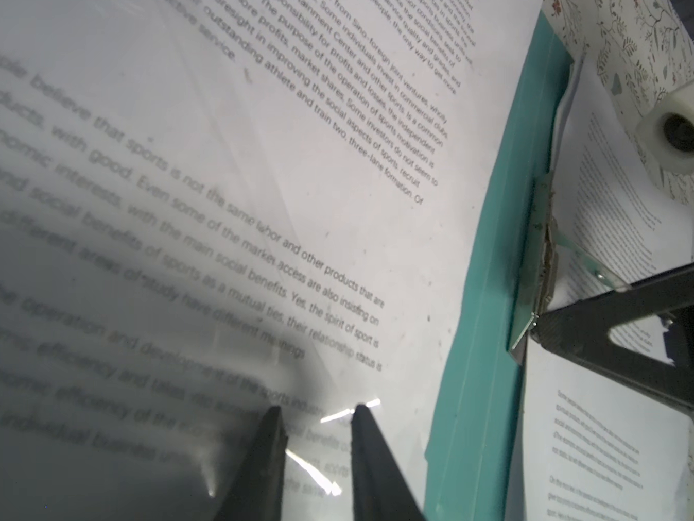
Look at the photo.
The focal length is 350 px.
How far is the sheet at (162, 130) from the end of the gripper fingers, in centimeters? around 8.4 centimeters
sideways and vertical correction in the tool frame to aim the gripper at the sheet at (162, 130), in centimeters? left: 3.8 centimeters / up: 6.9 centimeters
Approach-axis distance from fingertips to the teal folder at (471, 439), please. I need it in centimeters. around 2.9 centimeters
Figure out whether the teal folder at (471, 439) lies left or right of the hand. right
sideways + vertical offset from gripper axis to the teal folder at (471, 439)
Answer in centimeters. right: 6.5 centimeters / down: 4.9 centimeters
